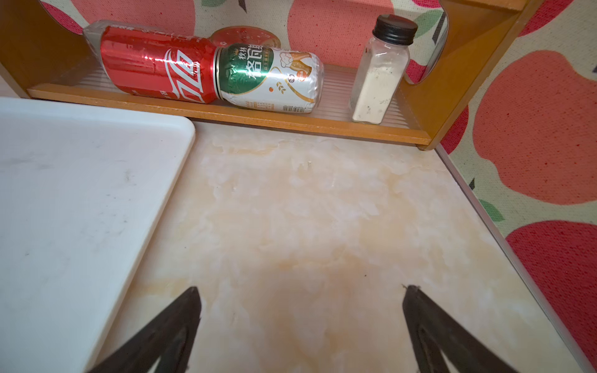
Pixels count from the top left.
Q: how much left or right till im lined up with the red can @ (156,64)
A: 15.6 cm to the left.
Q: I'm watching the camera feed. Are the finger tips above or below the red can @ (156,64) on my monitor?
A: Below.
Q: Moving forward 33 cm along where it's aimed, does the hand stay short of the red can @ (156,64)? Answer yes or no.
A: No.
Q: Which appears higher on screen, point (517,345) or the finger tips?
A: The finger tips.
